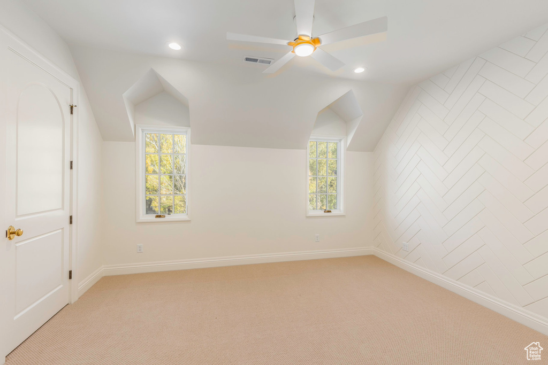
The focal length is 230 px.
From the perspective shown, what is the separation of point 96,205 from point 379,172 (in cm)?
430

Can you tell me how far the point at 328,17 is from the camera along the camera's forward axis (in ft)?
6.45

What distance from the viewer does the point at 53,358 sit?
1691 mm

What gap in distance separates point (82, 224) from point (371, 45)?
371 cm

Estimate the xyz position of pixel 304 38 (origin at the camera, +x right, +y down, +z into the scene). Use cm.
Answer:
(24, -110, 176)

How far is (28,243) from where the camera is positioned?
190cm

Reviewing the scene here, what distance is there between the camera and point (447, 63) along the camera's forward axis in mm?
2732

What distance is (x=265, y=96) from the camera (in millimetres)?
3152

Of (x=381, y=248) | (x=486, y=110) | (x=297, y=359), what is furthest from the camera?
(x=381, y=248)

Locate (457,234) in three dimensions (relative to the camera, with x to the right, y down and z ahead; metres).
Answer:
(2.18, 0.62, 2.74)

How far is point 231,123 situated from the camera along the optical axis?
132 inches

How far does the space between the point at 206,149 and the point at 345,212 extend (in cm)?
257

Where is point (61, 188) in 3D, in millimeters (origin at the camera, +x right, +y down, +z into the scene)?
(-2121, 59, 2303)

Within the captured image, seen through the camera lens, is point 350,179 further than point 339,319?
Yes

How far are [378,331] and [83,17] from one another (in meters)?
3.75

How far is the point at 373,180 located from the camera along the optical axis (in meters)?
4.19

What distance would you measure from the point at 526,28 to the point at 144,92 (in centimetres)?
415

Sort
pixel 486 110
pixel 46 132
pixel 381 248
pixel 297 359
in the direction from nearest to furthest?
pixel 297 359 → pixel 46 132 → pixel 486 110 → pixel 381 248

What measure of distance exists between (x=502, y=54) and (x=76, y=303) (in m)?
5.12

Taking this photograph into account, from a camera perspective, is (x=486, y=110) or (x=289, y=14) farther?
(x=486, y=110)

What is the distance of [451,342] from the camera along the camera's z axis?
1.87 metres

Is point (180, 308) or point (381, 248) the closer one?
point (180, 308)

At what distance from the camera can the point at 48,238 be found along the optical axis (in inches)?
83.8
